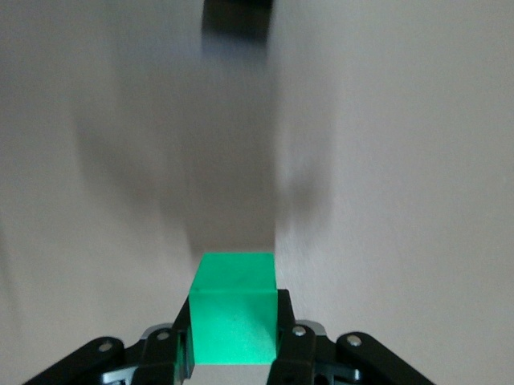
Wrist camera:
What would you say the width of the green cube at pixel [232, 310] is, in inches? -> 1.4 inches.
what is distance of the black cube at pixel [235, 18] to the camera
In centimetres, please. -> 15.8 centimetres.
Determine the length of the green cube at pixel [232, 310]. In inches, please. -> 1.9 inches.
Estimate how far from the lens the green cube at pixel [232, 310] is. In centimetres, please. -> 12.3 centimetres.
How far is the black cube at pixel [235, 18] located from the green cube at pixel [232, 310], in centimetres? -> 14.1 centimetres.
